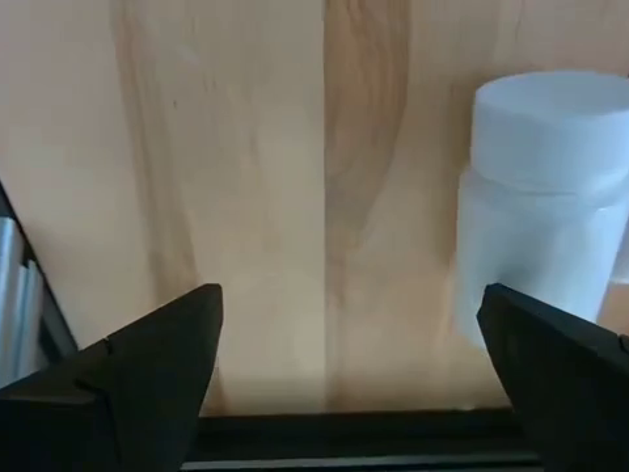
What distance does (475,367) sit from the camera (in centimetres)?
18.8

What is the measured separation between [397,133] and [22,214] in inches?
5.02

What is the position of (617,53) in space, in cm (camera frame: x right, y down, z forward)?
(8.5, -5.1, 11.7)

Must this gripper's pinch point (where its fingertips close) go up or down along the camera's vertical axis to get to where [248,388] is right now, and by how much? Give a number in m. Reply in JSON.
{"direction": "down", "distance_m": 0.051}

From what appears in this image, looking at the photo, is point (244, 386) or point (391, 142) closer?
point (391, 142)

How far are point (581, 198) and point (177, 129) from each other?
0.111 m

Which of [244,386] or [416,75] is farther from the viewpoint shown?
[244,386]

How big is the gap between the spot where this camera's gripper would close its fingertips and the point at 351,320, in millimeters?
65

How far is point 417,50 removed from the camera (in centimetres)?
11.7

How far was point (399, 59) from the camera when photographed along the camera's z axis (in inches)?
4.65

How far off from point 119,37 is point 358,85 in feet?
0.217

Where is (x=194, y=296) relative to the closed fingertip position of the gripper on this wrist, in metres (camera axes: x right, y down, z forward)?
(-0.039, -0.005, -0.013)

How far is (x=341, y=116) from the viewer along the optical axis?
0.127 metres

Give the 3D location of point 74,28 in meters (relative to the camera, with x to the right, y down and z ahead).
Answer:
(-0.064, -0.055, 0.114)

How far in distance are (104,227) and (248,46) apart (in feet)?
0.262

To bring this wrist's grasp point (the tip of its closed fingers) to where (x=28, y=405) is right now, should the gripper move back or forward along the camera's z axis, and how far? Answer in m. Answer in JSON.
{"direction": "back", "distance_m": 0.065}

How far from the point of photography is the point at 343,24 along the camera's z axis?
4.45 inches

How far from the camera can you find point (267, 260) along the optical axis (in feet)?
0.510

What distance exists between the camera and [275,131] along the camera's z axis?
0.130 m

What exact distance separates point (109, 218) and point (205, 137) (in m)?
0.047

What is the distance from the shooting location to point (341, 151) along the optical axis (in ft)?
0.437

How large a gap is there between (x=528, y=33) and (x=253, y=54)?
0.075m

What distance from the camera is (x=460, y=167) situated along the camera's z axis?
136 millimetres

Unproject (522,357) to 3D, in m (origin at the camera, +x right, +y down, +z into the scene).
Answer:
(0.044, 0.026, 0.089)

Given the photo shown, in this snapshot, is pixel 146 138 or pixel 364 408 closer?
pixel 146 138
